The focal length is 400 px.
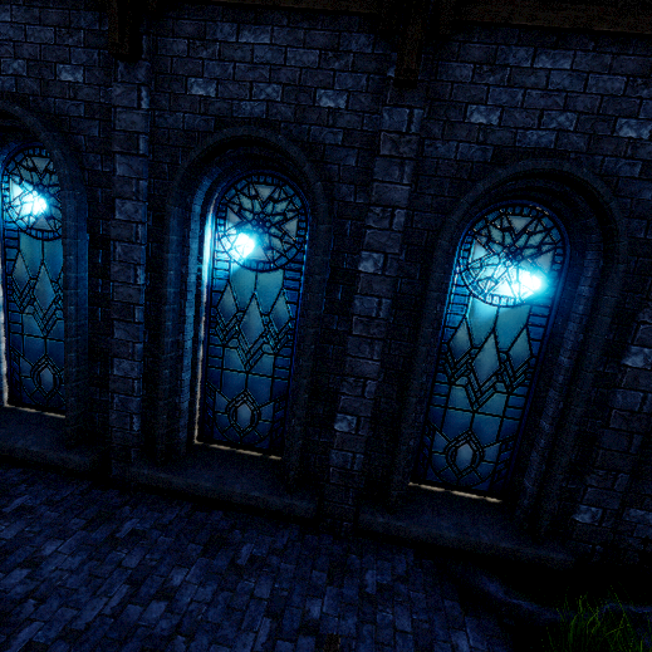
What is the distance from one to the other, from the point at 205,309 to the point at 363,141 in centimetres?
282

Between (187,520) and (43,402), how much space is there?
2.92 meters

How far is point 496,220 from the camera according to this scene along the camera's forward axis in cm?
471

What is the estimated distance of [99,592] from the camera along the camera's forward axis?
12.7 feet

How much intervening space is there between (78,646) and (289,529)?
2468 mm

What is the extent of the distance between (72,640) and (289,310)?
3.89 m

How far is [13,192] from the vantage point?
544cm

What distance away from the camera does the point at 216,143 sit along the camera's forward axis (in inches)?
172

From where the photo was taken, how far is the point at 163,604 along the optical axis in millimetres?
3828

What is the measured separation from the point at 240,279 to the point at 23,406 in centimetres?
398

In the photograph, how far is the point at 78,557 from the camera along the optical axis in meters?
4.26

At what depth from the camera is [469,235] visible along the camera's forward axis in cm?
478

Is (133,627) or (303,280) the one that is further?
(303,280)

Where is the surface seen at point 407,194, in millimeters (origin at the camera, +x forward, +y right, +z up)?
(4362, 868, 1394)

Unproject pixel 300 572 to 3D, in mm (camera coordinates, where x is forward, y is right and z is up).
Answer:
(4464, -288, -2830)

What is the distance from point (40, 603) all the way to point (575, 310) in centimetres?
616

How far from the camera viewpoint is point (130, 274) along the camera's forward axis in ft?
16.1

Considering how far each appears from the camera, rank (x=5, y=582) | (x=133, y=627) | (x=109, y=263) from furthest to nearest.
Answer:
(x=109, y=263) > (x=5, y=582) > (x=133, y=627)

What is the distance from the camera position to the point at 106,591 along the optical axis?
3893mm

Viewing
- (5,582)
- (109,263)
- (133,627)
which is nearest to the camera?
(133,627)

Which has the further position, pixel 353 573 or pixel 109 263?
pixel 109 263

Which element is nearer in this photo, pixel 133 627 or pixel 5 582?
pixel 133 627

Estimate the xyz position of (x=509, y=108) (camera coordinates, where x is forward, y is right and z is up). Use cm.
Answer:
(417, 184, 217)
